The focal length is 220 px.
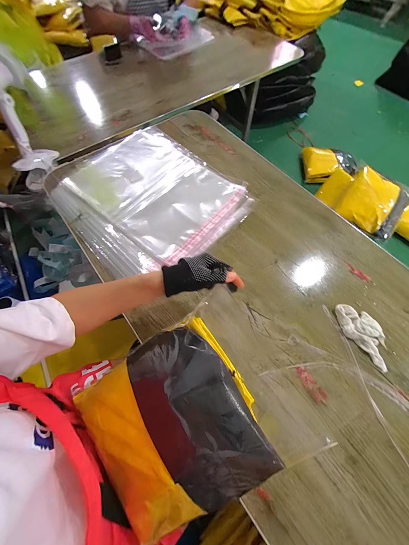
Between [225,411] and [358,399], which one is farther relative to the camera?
[358,399]

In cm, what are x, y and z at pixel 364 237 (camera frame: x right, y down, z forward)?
(40.5, -9.0, 54.7)

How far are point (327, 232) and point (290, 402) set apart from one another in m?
0.41

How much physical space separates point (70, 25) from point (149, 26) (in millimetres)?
789

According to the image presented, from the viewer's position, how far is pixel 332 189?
43.04 inches

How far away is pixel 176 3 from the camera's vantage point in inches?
41.21

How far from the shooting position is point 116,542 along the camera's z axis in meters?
0.34

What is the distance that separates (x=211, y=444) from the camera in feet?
0.95

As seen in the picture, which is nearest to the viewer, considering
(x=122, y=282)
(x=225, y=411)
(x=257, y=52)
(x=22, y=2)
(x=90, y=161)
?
(x=225, y=411)

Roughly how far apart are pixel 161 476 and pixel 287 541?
222 millimetres

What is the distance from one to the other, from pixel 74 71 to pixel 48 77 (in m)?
0.11

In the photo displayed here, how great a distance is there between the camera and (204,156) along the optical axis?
27.14 inches

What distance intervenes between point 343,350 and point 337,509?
0.809 ft

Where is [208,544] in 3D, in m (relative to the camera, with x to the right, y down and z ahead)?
(0.012, 0.737, 0.583)

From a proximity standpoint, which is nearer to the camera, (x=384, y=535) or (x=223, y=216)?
(x=384, y=535)

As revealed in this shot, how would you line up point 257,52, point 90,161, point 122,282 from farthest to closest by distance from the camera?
point 257,52
point 90,161
point 122,282

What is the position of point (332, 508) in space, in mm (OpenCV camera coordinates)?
(203, 374, 341)

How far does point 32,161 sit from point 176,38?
2.918ft

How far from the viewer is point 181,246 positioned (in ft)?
1.74

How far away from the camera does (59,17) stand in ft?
4.31

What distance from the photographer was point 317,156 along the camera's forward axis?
1.26 m

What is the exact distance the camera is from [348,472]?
358 mm
